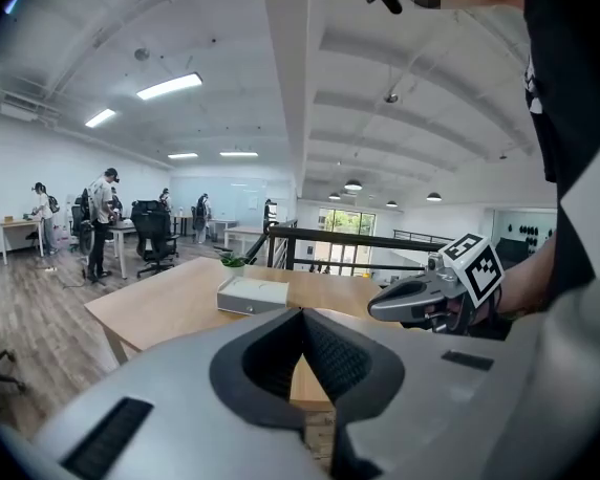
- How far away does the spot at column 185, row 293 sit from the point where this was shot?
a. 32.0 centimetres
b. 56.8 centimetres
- b
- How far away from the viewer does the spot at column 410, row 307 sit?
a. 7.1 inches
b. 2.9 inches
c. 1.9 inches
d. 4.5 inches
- a
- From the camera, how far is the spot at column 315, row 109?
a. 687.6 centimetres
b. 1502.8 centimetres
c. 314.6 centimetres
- c
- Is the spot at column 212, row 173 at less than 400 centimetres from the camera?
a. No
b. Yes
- a
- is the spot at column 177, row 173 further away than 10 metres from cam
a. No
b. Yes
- a
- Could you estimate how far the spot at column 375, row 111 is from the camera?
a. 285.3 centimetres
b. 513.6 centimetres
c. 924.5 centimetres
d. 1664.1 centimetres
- a
